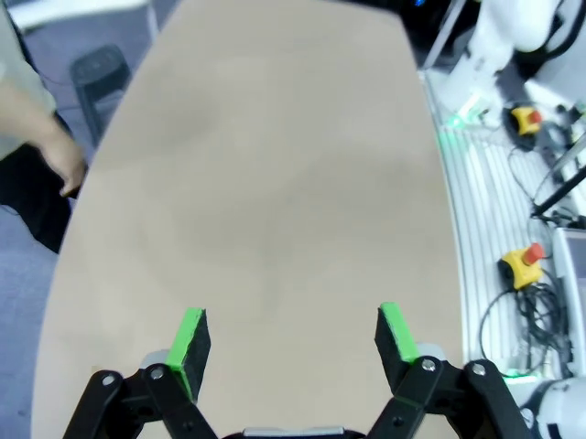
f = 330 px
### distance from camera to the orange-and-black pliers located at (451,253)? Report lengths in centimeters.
I'd need a view that shows the orange-and-black pliers, and this one doesn't.

### Where along the depth axis is the spot at (301,78), counting from the camera? Report lengths in centimeters.
60.6 centimeters

